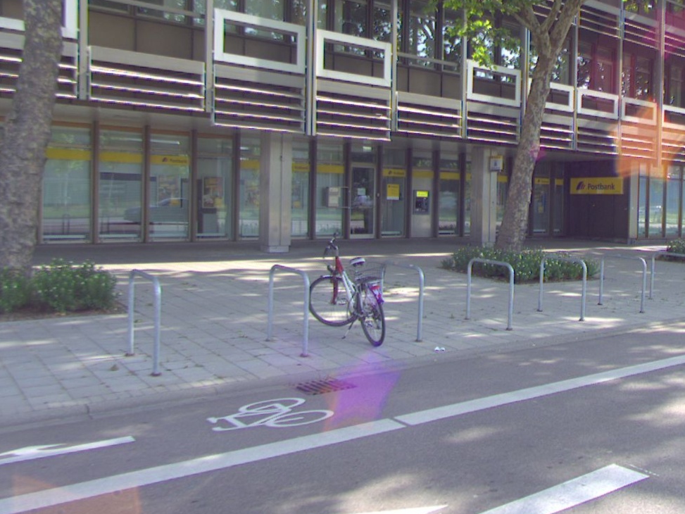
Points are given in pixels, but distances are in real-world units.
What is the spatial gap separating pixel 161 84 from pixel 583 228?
716 inches

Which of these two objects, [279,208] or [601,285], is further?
[279,208]

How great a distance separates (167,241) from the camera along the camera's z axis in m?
19.8

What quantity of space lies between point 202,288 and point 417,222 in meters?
13.5

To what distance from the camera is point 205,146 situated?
20571 mm

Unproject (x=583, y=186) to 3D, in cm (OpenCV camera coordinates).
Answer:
(987, -277, 2746)

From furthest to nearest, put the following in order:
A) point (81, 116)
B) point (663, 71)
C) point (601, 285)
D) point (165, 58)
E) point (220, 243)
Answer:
point (663, 71)
point (220, 243)
point (81, 116)
point (165, 58)
point (601, 285)

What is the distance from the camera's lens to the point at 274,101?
1665cm

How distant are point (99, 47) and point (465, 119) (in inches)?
384

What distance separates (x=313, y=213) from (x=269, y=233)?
3.78 meters

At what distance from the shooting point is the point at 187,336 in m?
8.27

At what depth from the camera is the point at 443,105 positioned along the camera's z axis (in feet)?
66.9

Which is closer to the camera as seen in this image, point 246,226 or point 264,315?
point 264,315

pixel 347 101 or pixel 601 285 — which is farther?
pixel 347 101

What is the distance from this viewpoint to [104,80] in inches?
582

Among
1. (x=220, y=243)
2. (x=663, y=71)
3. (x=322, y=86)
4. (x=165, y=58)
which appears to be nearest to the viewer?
(x=165, y=58)

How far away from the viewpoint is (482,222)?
22.3 metres

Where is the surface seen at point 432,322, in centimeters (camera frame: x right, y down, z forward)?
(120, 84, 922)

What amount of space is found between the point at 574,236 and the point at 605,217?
1709mm

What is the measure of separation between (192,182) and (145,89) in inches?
202

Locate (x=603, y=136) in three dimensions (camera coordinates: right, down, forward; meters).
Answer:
(9.63, -4.27, 24.61)

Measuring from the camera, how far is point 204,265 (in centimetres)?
1503

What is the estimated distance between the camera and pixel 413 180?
24.2m
